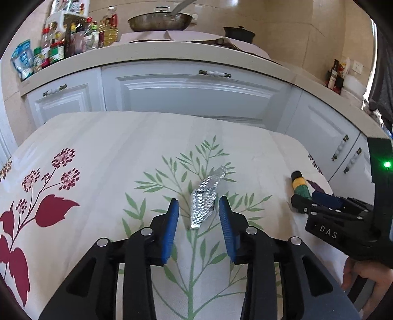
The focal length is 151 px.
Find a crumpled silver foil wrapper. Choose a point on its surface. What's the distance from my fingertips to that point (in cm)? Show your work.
Where the fingertips would meet: pixel (198, 204), depth ≈ 13.1 cm
Crumpled silver foil wrapper: pixel (203, 200), depth ≈ 15.8 cm
Forward = object depth − fingertip depth = 15.8 − 13.1 = 2.7 cm
Right of the fingertips ≈ 0.6 cm
Down from the fingertips ≈ 0.2 cm
Total distance = √(forward² + right² + down²) = √(2.7² + 0.6² + 0.2²) = 2.8 cm
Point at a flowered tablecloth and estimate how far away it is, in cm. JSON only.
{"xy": [98, 153], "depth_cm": 20.5}
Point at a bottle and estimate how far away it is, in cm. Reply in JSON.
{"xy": [300, 185], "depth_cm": 18.3}
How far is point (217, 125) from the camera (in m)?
0.312
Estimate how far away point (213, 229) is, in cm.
14.5
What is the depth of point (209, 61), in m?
0.419
